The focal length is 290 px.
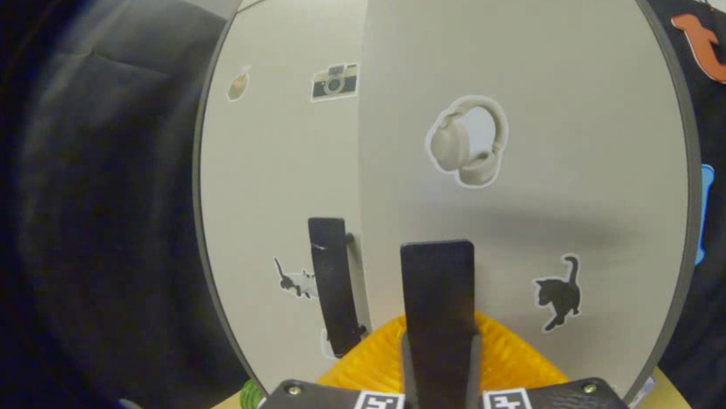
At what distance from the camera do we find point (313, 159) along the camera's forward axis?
0.815 ft

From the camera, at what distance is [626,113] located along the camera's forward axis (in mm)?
105

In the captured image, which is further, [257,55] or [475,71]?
[257,55]

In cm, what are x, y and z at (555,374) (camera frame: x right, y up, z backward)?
(5.8, -6.6, -6.1)

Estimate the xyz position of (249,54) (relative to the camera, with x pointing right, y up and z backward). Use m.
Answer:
(-0.157, 0.202, -0.285)

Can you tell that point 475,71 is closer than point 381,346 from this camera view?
No

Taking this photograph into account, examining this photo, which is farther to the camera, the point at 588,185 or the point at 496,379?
the point at 588,185

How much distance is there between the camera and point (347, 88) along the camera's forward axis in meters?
0.232

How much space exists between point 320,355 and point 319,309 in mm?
75

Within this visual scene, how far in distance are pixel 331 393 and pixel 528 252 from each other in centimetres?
12.3

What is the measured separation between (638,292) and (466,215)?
0.144 meters

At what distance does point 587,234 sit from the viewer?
0.392 feet

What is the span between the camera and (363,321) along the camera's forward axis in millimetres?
246

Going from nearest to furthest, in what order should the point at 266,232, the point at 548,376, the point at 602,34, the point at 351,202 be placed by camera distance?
the point at 548,376
the point at 602,34
the point at 351,202
the point at 266,232

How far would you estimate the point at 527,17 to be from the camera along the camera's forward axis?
116mm

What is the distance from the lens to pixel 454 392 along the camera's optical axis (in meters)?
0.108

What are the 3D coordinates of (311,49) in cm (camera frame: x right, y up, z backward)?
(-6.4, 17.4, -24.7)

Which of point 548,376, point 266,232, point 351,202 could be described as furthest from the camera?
point 266,232

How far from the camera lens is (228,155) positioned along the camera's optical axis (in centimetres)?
29.6

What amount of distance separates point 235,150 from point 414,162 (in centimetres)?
23.3

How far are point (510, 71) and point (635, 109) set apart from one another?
3.51 inches

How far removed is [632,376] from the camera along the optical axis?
12.0 centimetres

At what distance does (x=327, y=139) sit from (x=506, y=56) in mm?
163
